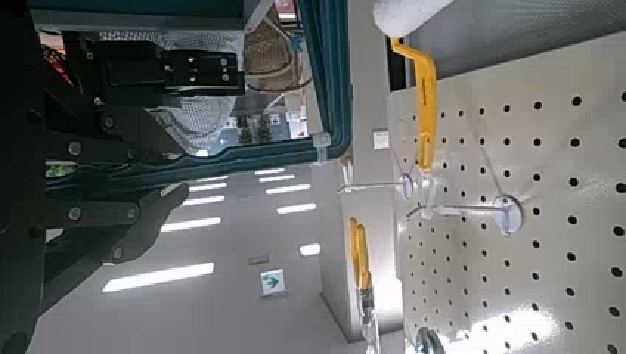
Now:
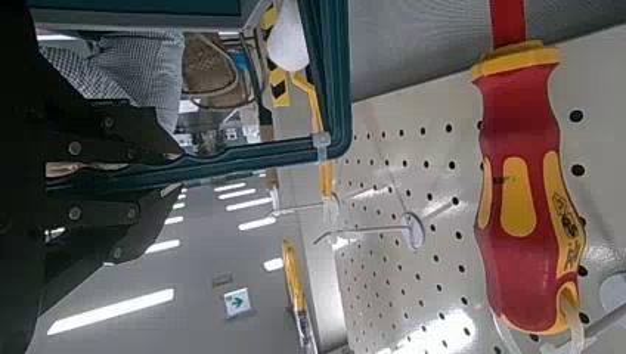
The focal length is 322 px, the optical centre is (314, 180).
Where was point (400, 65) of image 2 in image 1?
[508, 37]
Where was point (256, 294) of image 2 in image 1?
[290, 276]
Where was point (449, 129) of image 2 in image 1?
[577, 102]
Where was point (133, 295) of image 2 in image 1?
[176, 265]
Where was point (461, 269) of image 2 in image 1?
[570, 257]
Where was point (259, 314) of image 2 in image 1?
[292, 296]
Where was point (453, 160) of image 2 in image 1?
[578, 136]
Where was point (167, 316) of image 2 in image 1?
[206, 288]
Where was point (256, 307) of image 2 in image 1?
[290, 289]
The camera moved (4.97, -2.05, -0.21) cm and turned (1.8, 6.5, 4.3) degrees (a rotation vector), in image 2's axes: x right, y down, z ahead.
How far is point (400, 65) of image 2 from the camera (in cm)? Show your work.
Same point in image 1: (508, 37)
Lens distortion: small
With the camera's turn undone = (508, 37) rotated by (-1.8, -6.5, -4.3) degrees = (449, 45)
Shift in x = 449 - 400 = 49 px
Pixels from centre = 449 - 314 = 135 px
Depth = (focal length * move right - pixels from centre * move ahead) / shift = (322 * 4.97 - 135 * (-0.21)) / 49 = (1600.34 - (-28.35)) / 49 = 1628.69 / 49 = 33.2 cm
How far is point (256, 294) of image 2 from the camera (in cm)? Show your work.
Same point in image 1: (290, 276)
Lens distortion: small
With the camera's turn undone = (290, 276) rotated by (-1.8, -6.5, -4.3) degrees = (260, 292)
Shift in x = 260 - 256 = 4 px, too small to triangulate
Estimated depth ≈ 325.0 cm
